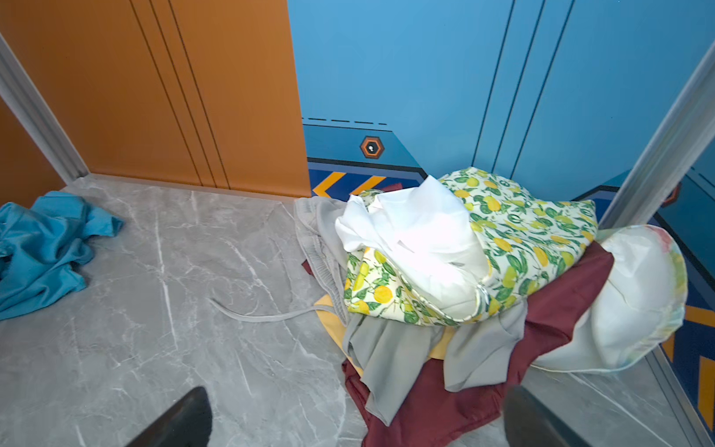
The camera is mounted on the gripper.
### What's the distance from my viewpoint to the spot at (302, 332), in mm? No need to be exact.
409

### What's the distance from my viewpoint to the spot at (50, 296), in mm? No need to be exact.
449

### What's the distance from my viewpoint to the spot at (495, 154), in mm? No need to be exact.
531

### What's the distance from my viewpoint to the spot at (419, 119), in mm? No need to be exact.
520

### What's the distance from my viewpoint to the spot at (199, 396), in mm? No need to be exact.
87

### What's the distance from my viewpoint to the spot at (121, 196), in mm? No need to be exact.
653

